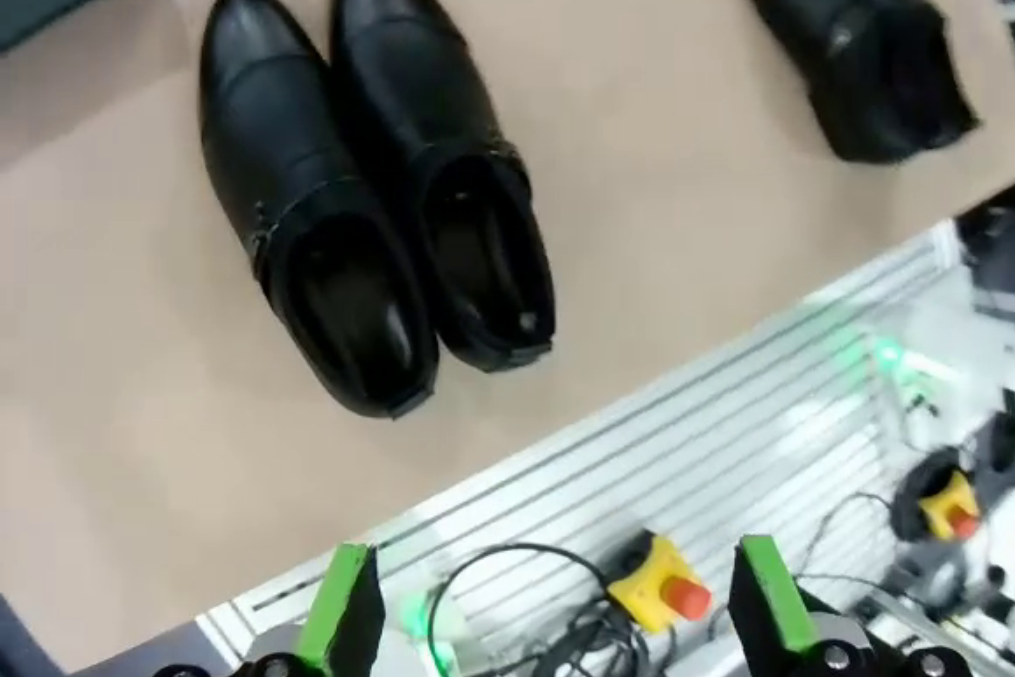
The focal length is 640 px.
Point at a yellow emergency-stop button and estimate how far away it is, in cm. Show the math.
Pixel: (658, 584)
Endpoints: (635, 621), (688, 565)
Span in the image = √((688 - 635)² + (621 - 565)²) = 77 px
Physical span ≈ 8.0 cm
Distance = focal length · physical span / span in the image = 640 · 8.0 / 77 = 66.5 cm
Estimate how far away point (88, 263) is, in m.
0.317
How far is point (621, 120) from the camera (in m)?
0.430
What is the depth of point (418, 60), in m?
0.317
